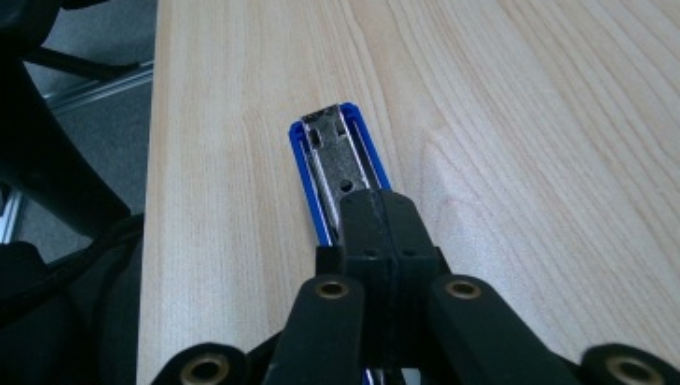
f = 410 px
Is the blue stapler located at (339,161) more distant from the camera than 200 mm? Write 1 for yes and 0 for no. 0
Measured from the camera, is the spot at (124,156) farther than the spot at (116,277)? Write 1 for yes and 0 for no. 1
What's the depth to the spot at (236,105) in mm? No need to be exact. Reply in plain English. The distance between the lens and the spot at (236,105) is 202 mm.
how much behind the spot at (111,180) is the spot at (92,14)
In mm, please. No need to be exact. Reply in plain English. Compared with the spot at (111,180), the spot at (92,14) is farther from the lens by 441 mm.
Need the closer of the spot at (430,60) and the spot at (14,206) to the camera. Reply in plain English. Checking the spot at (430,60) against the spot at (14,206), the one with less depth is the spot at (430,60).
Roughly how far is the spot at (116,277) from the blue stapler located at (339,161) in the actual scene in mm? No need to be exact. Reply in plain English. From the spot at (116,277) to the blue stapler located at (339,161) it is 235 mm.
